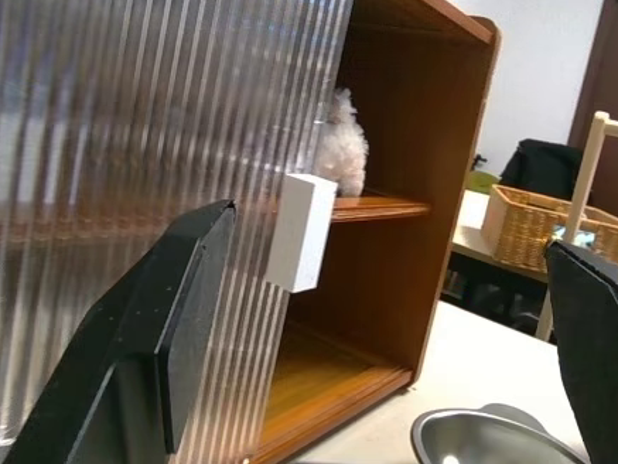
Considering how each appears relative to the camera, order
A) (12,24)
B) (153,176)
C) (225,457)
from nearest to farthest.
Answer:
(12,24), (153,176), (225,457)

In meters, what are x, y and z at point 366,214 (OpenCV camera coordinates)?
(0.042, -0.013, 0.398)

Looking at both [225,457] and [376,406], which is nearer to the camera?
[225,457]

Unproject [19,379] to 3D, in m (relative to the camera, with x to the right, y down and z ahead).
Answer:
(-0.109, 0.056, 0.222)

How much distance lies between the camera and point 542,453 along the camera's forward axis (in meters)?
0.394

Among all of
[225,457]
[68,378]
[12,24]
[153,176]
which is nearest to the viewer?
[68,378]

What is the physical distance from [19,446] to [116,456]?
0.042 ft

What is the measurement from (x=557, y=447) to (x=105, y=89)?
37.3cm

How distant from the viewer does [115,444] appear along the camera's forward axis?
76 millimetres

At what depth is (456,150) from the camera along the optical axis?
1.521 feet

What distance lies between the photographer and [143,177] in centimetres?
23.4

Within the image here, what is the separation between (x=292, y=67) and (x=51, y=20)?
0.120 meters

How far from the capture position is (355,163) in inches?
16.45

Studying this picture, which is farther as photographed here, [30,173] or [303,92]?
[303,92]

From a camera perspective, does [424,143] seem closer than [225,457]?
No

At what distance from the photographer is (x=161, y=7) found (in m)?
0.216

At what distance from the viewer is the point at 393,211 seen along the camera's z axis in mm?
429

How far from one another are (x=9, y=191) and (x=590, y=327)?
186 mm

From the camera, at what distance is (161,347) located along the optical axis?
74mm

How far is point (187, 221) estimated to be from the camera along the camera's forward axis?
9.9 cm

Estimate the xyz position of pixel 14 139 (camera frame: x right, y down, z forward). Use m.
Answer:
(-0.099, -0.032, 0.193)

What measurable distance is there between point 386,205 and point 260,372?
16.2 cm

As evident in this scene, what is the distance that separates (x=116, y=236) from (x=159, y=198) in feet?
0.078
